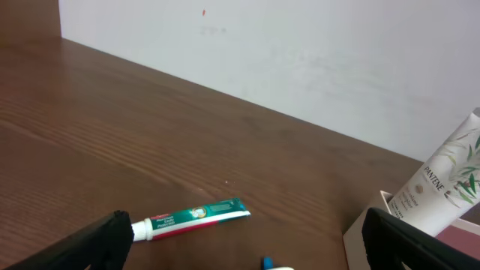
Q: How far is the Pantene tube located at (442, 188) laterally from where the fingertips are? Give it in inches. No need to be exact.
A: 7in to the right
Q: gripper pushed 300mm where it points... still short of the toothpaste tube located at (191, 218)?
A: no
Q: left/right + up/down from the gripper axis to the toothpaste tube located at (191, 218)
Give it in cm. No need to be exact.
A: 5cm to the left and 13cm down
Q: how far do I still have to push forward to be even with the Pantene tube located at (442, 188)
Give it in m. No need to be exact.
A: approximately 0.10m
